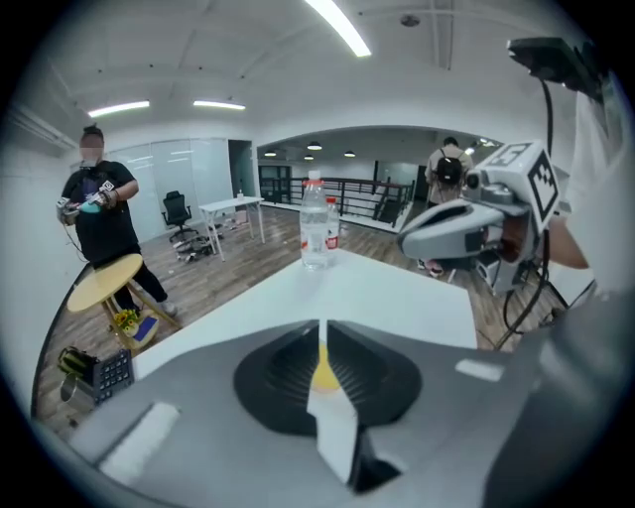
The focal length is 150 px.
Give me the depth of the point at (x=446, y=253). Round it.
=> ~11 centimetres
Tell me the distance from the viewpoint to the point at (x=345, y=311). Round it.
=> ~34 centimetres
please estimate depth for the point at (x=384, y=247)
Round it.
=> ~234 centimetres
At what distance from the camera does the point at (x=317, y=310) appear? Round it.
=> ~35 centimetres
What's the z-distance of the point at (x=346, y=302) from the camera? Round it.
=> ~37 centimetres
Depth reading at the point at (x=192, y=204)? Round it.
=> ~336 centimetres
